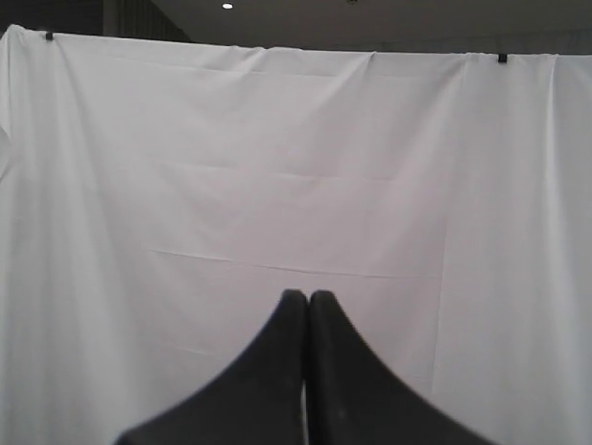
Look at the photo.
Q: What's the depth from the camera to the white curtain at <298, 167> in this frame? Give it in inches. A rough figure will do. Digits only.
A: 42
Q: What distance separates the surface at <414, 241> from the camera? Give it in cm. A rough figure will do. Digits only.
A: 109
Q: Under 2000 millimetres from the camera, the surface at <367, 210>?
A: yes
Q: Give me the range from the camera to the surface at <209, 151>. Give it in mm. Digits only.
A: 1089
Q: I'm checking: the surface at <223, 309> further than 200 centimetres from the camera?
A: no
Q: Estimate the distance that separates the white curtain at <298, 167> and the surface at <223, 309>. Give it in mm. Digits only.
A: 387
